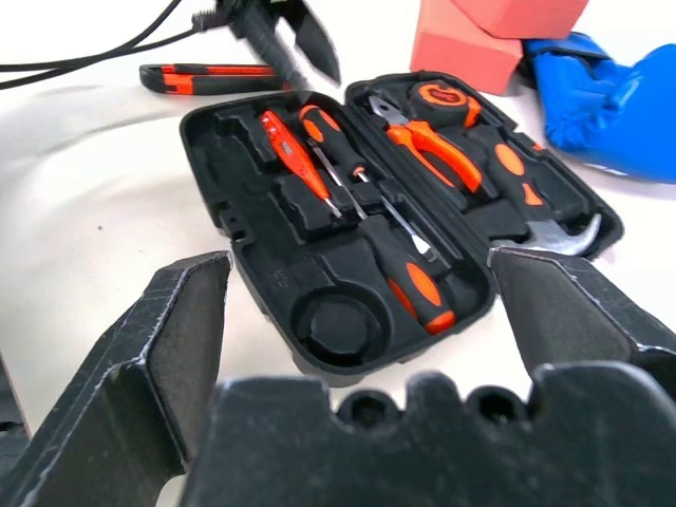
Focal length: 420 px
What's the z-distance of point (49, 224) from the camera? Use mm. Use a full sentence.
From where the picture was taken, point (49, 224) is about 258 mm away.
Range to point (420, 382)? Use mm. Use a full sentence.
Point (420, 382) sits 52 mm from the camera.
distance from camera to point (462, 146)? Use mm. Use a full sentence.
The depth of point (462, 146) is 348 mm.
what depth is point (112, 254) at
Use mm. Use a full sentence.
The estimated depth of point (112, 254) from the camera is 253 mm.
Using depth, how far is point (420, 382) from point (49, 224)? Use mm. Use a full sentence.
The distance from point (420, 382) to point (49, 224) is 282 mm.
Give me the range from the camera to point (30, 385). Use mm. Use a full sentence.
The z-distance from the camera to point (30, 385) is 198 mm.
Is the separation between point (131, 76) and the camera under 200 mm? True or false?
False.
